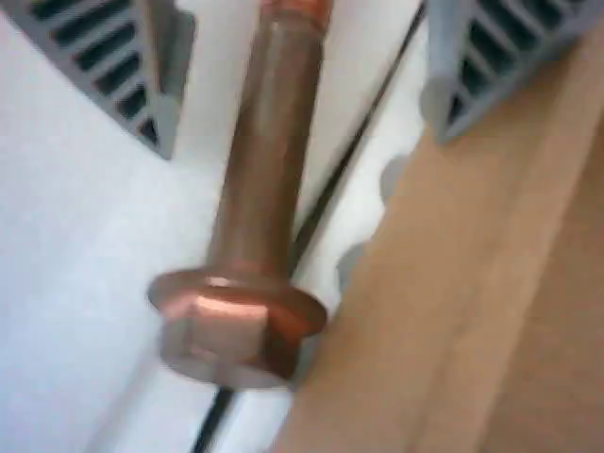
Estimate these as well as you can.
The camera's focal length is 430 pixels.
Please determine how far apart the surface at (166, 183) and the surface at (103, 142) are. Report lengths in metres. Return JSON.

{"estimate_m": 0.020}

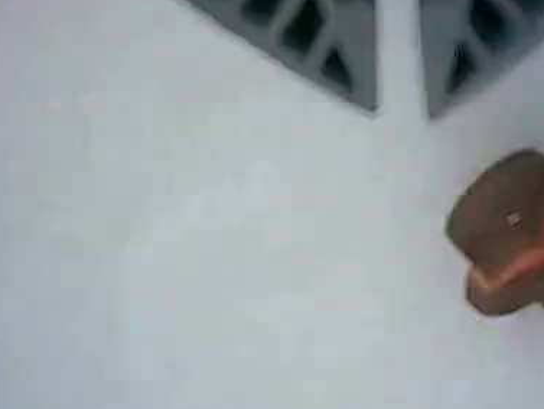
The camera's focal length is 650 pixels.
Please determine how far apart the surface at (170, 149) and the surface at (162, 204) are. Report lengths in metres. Return JSON.

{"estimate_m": 0.016}

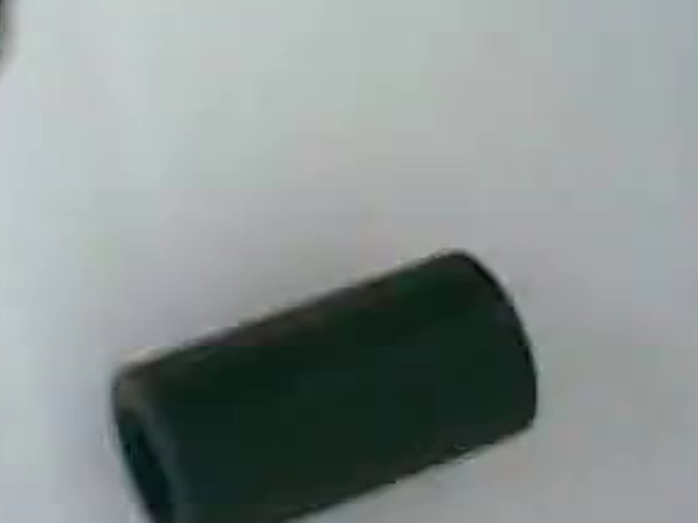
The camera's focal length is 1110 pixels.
Please determine how far apart the surface at (350, 259) and the surface at (340, 217) are. Report lengths in metres. Return JSON.

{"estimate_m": 0.009}

